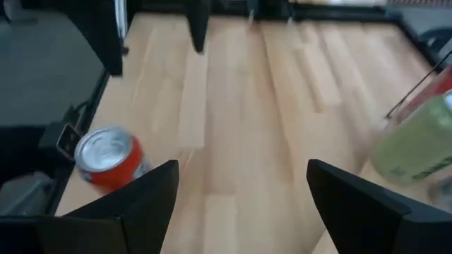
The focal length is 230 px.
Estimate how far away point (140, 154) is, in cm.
25.5
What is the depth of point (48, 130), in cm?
31.5
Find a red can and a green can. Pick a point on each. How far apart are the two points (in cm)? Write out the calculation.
Red can: pixel (111, 161), depth ≈ 22.1 cm
Green can: pixel (412, 154), depth ≈ 25.7 cm
Difference across the image ≈ 32.1 cm
Depth difference = 25.7 - 22.1 = 3.6 cm
Distance = √(difference across the image² + depth difference²) = √(32.1² + 3.6²) = 32.3 cm
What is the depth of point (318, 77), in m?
0.497
